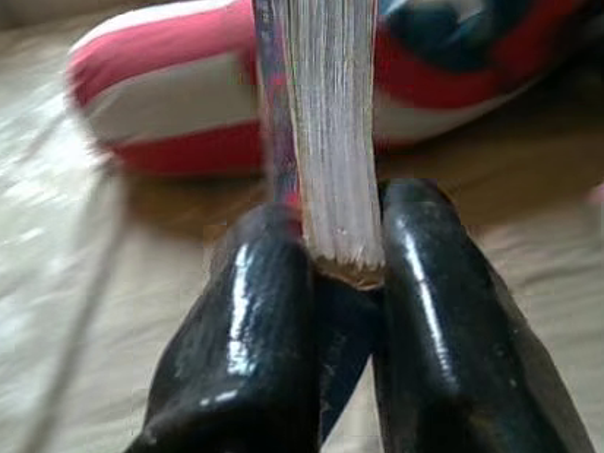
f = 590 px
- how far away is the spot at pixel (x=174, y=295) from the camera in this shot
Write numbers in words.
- sixty-three centimetres
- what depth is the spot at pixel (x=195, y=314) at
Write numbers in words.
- six centimetres
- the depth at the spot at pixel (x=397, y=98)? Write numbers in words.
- sixty-four centimetres
